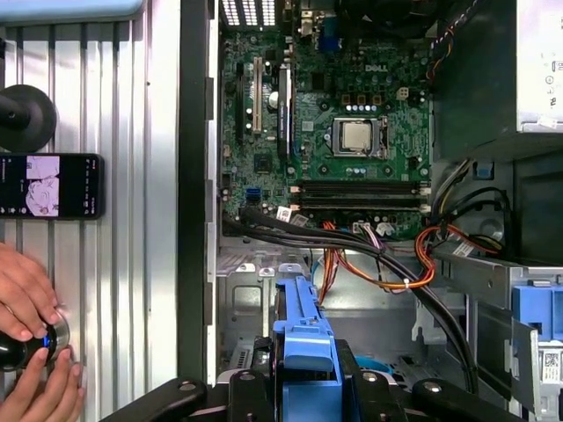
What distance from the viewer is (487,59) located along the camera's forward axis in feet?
1.006

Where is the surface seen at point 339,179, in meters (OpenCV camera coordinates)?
(0.068, -0.042, 0.408)

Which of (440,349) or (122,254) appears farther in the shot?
(122,254)

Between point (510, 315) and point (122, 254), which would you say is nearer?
point (510, 315)

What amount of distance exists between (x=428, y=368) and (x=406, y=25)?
37.4 centimetres

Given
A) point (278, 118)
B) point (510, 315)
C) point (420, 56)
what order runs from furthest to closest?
point (420, 56) → point (278, 118) → point (510, 315)

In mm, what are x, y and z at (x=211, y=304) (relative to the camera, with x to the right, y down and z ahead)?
(-52, 66, 256)

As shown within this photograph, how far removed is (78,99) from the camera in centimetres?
42.5

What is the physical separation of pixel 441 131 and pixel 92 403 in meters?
0.532

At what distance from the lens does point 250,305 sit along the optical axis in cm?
42.1

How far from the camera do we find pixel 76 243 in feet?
1.394

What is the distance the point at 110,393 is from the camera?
1.394ft

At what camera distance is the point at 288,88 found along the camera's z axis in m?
0.339

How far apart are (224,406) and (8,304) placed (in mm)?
395

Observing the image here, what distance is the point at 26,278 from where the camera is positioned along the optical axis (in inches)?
15.59

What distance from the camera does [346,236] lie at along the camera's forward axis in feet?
1.141

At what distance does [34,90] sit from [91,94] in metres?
0.067

